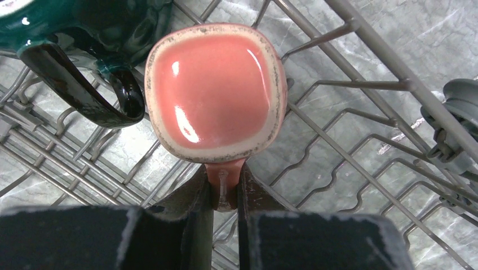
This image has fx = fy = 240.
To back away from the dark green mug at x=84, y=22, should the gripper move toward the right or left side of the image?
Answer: Right.
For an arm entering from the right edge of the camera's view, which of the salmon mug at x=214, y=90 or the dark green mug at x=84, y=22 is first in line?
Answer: The salmon mug.
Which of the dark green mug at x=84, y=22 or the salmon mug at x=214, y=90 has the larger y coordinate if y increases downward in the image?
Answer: The salmon mug.
